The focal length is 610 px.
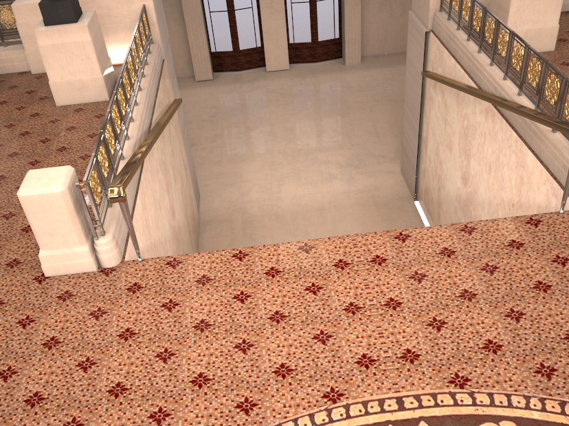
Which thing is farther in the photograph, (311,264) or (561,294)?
(311,264)

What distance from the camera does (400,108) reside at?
46.8ft

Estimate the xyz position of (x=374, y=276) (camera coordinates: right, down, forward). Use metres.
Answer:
(0.72, 0.50, 4.79)

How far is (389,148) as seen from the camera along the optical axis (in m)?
12.8

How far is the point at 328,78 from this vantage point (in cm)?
1608

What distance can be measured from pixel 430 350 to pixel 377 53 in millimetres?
14194

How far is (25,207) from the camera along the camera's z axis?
479 cm

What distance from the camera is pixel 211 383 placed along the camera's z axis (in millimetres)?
3987

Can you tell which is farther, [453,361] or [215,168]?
[215,168]

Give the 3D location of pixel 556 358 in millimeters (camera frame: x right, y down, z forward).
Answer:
(1806, 964, 3933)

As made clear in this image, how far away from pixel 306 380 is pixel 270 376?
0.81 ft

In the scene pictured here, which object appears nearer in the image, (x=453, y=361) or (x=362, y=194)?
(x=453, y=361)

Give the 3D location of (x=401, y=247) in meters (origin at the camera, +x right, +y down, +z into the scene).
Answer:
(0.98, 0.29, 5.07)

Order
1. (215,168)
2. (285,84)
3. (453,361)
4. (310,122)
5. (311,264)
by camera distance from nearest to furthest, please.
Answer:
1. (453,361)
2. (311,264)
3. (215,168)
4. (310,122)
5. (285,84)

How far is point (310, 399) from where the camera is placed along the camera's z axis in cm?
381

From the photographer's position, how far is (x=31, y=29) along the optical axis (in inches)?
353

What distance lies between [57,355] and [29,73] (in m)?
6.25

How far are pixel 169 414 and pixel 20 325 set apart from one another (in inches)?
63.7

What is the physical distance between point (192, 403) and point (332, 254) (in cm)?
182

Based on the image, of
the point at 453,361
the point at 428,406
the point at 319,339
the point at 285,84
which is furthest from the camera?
the point at 285,84

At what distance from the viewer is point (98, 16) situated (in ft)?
29.4

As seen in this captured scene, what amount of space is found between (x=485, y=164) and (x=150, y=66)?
4.56 metres

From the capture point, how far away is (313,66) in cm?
1684
